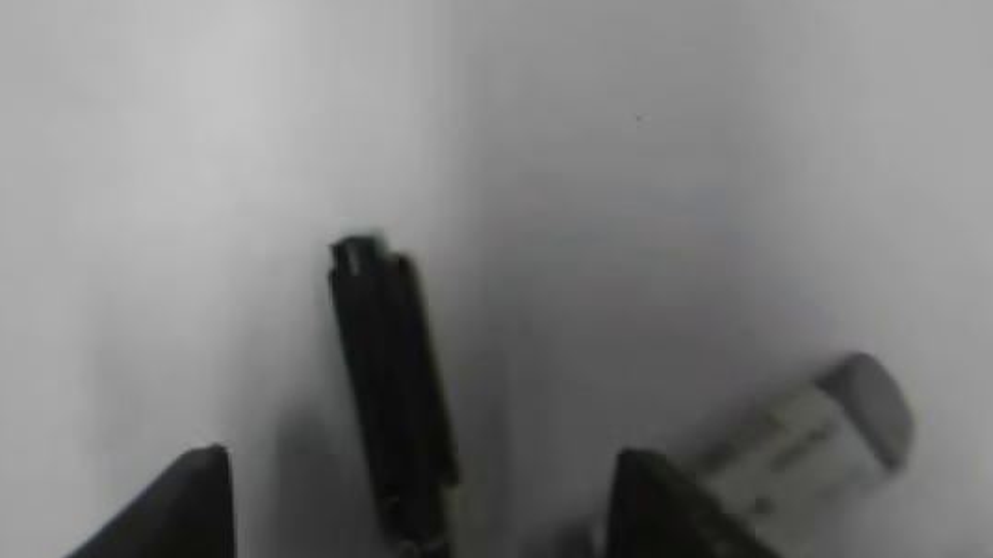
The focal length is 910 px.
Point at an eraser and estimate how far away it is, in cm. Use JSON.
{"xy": [800, 440], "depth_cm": 15.2}
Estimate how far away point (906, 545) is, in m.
0.158
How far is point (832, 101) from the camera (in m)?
0.148
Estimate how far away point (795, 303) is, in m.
0.152
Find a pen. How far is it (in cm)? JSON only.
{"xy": [405, 471], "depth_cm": 15.0}
